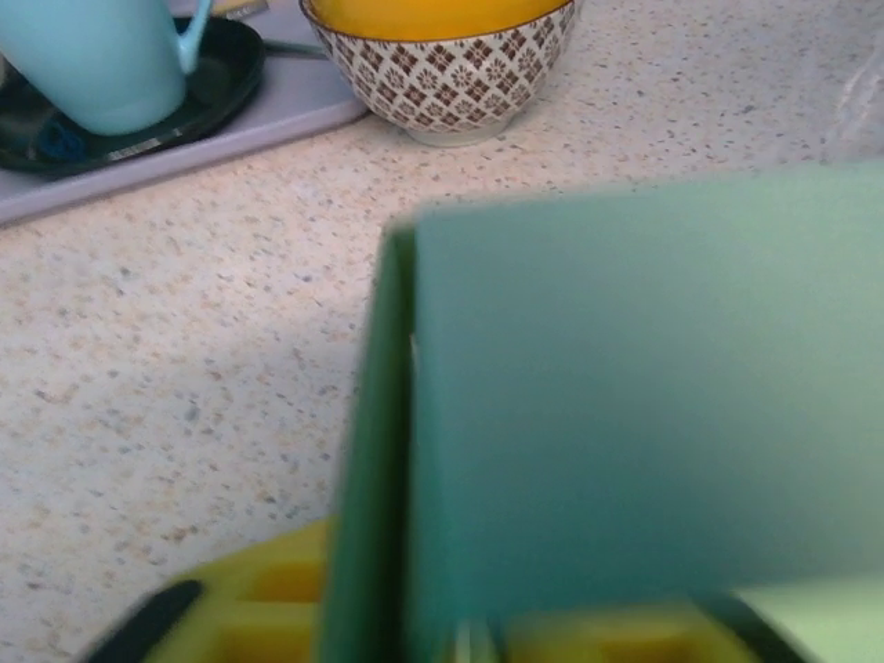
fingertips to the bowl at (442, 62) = 154 millimeters
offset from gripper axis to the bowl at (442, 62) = 4 millimeters to the left / 71 millimeters up
